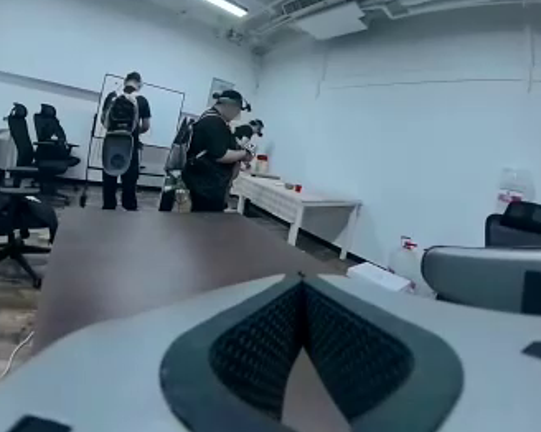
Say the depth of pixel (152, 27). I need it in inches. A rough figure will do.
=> approx. 135 in
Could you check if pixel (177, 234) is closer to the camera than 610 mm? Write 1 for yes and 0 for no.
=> 0
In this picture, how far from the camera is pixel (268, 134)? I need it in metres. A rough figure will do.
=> approx. 4.47 m
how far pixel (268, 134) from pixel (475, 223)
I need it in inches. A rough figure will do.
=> approx. 143 in
